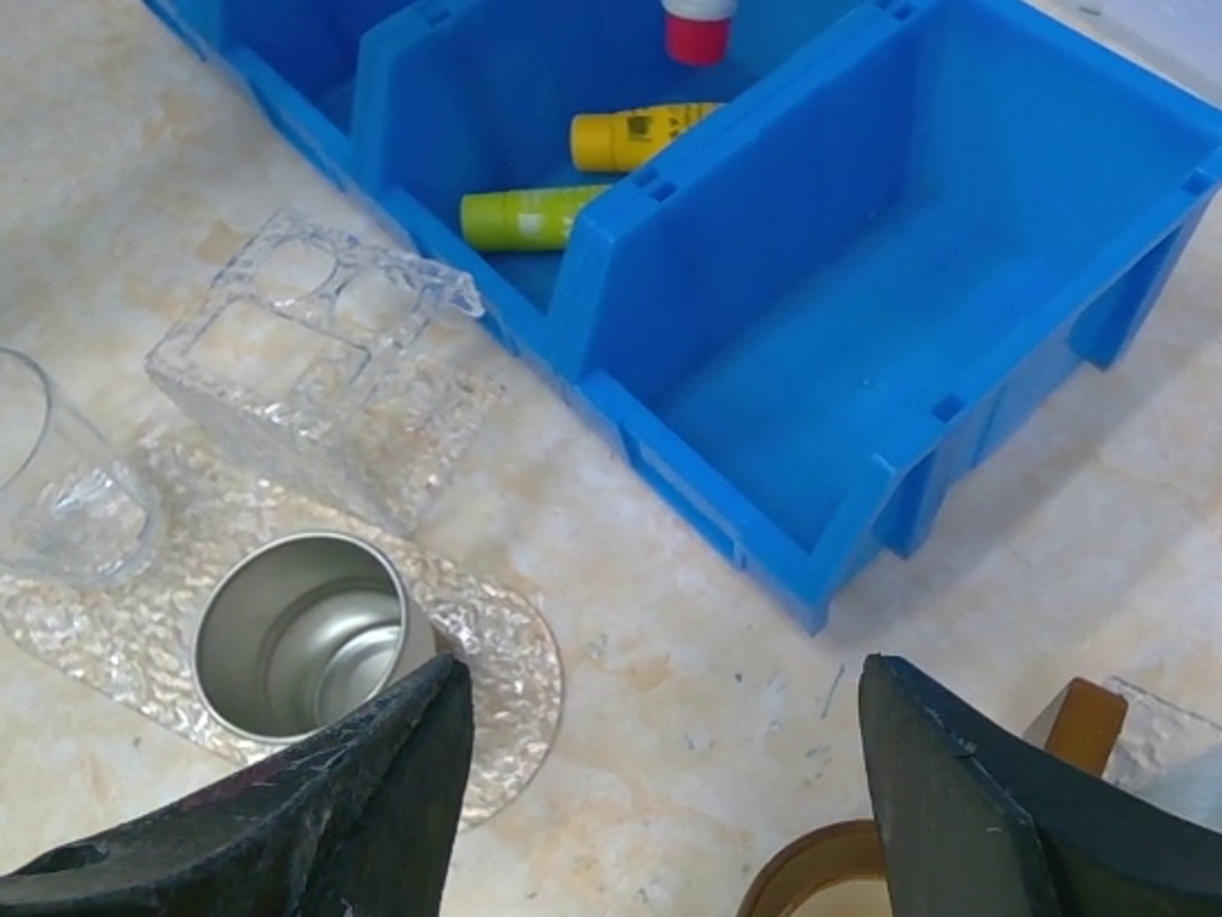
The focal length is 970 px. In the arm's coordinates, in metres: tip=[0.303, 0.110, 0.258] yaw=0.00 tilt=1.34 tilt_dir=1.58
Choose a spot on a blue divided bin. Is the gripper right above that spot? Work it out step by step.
Blue divided bin: pixel (823, 300)
Spot straight below the gripper: (723, 885)
Gap right in the image ≈ 0.054 m
Gap up in the image ≈ 0.269 m
Image right, in the arm's axes = (cos(yaw), sin(yaw)) = (cos(0.00), sin(0.00)) = (1.000, 0.000)
Image up, in the arm's axes = (-sin(yaw), cos(yaw)) = (0.000, 1.000)
Move = gap right · image right + gap up · image up = 0.054 · (1.000, 0.000) + 0.269 · (0.000, 1.000) = (0.054, 0.269) m
Goal = tip + move = (0.303, 0.110) + (0.054, 0.269) = (0.357, 0.379) m
Length of the move = √(0.054² + 0.269²) = 0.274 m
Lined up (within 0.02 m)? 0.274 ≥ 0.02, so no
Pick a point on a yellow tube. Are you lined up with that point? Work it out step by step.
Yellow tube: pixel (621, 139)
Spot straight below the gripper: (723, 885)
Gap right in the image ≈ -0.046 m
Gap up in the image ≈ 0.359 m
Image right, in the arm's axes = (cos(yaw), sin(yaw)) = (cos(0.00), sin(0.00)) = (1.000, 0.000)
Image up, in the arm's axes = (-sin(yaw), cos(yaw)) = (0.000, 1.000)
Move = gap right · image right + gap up · image up = -0.046 · (1.000, 0.000) + 0.359 · (0.000, 1.000) = (-0.046, 0.359) m
Goal = tip + move = (0.303, 0.110) + (-0.046, 0.359) = (0.257, 0.469) m
Length of the move = √((-0.046)² + 0.359²) = 0.362 m
Lined up (within 0.02 m)? 0.362 ≥ 0.02, so no
